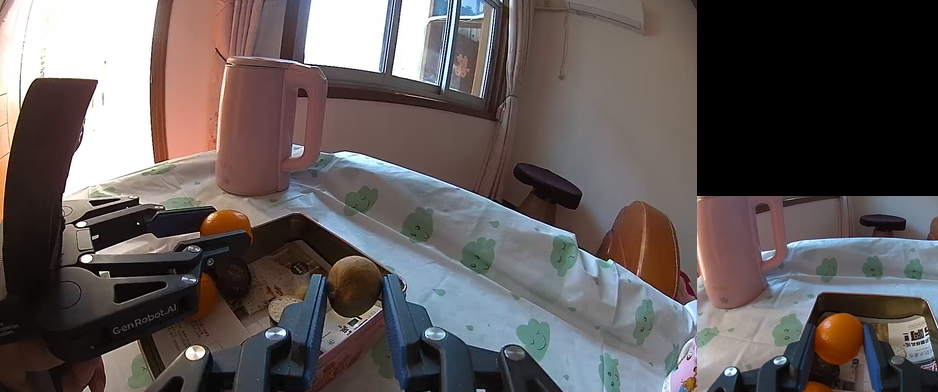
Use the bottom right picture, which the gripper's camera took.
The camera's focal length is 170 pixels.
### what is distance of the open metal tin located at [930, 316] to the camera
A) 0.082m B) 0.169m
B

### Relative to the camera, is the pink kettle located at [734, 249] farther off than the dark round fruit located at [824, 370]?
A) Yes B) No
A

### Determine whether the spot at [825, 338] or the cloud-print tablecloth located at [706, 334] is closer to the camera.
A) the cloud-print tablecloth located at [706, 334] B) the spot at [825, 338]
B

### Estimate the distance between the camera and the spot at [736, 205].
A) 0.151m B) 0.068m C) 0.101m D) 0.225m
D

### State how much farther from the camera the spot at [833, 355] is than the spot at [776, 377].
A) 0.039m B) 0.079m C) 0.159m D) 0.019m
A

